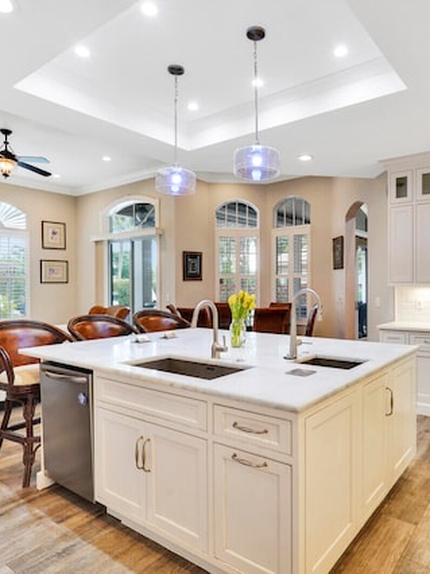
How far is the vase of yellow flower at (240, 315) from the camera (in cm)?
267.4
